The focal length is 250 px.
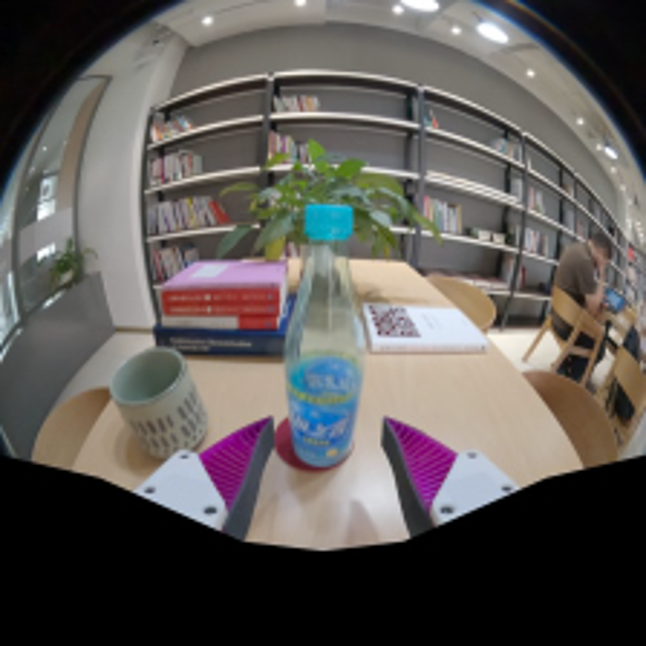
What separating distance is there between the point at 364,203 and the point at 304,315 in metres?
0.354

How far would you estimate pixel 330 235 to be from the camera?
0.455 ft

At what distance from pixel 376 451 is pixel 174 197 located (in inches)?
93.51

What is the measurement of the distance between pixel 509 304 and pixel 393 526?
2.439 metres

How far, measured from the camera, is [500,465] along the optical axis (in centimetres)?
19.7

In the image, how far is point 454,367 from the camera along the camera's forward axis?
373 mm

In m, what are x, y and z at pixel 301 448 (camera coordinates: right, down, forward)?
(-0.021, 0.119, 0.217)

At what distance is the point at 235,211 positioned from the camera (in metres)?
1.847

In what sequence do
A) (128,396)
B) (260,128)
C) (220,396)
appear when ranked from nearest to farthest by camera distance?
(128,396) → (220,396) → (260,128)

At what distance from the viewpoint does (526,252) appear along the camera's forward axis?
1.666 meters

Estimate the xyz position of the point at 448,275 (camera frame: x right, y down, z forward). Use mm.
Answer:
(1057, -398, 1935)

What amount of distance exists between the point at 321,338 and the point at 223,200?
6.887 ft

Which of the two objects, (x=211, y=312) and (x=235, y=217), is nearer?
(x=211, y=312)

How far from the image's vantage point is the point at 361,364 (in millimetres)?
175

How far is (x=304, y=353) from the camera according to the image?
6.33 inches

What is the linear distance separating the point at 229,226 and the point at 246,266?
1.482 metres

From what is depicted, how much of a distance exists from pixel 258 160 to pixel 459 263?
6.536 feet

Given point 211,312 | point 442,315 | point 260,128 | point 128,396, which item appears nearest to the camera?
point 128,396

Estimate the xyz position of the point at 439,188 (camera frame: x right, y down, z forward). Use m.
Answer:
(0.972, -1.119, 1.736)

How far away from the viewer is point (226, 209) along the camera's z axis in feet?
6.001

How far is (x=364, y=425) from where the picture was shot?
0.910 feet

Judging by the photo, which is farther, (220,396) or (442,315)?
(442,315)

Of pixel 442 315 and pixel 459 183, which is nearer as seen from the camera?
pixel 442 315
